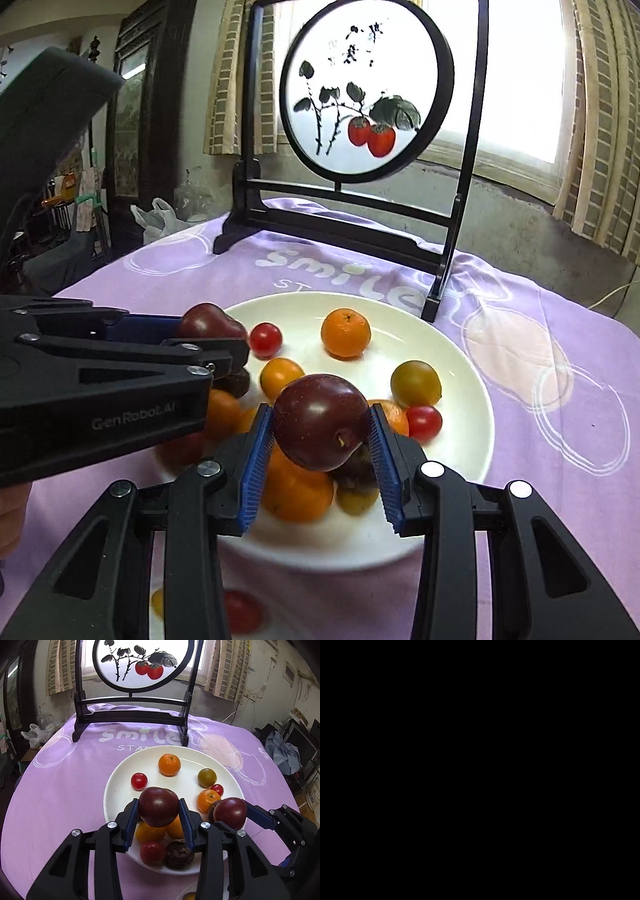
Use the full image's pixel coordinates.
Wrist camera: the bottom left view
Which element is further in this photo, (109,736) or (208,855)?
(109,736)

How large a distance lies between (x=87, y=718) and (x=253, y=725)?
141.7cm

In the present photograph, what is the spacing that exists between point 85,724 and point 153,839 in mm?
416

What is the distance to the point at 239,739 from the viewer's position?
1.343 feet

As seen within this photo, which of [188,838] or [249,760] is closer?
[188,838]

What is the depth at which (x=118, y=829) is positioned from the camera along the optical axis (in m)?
0.075

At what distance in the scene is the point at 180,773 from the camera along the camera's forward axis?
10.32 inches

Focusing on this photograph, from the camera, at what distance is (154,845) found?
125 millimetres

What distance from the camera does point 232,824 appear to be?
0.321 feet

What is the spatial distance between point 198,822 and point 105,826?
68 mm

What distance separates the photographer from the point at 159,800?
0.344ft

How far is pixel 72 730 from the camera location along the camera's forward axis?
1.100ft

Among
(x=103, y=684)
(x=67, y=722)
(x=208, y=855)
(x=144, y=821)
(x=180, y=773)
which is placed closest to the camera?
(x=208, y=855)

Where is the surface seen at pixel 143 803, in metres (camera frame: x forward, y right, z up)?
(0.106, -0.013, -0.028)

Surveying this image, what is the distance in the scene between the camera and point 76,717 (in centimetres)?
30.0

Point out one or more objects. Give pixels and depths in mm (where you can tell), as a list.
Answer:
- dark plum (158, 807): 103 mm
- small dark fruit (128, 806)
- white plate (120, 776): 217 mm

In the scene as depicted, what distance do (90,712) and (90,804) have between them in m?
0.355

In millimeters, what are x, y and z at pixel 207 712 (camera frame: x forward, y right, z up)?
(930, 430, 520)
